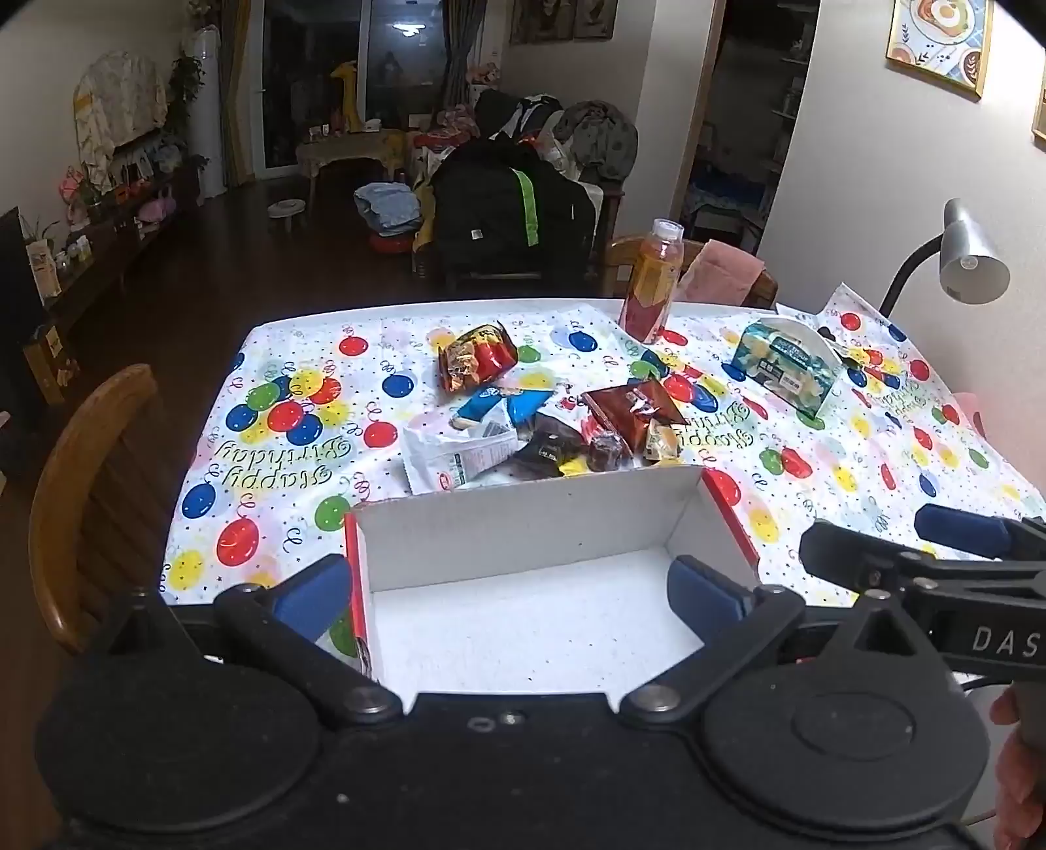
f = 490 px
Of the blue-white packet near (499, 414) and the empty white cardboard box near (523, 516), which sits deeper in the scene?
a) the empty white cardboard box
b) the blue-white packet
b)
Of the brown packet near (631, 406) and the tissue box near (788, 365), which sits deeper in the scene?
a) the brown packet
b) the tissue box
b)
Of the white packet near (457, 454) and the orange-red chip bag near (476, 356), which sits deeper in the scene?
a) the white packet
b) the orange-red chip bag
b)
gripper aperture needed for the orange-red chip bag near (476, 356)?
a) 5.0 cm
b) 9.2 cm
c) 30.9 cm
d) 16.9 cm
b)
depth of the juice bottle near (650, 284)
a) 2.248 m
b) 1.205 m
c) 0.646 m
c)
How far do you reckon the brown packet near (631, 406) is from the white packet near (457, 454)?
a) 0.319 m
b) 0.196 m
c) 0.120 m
b)
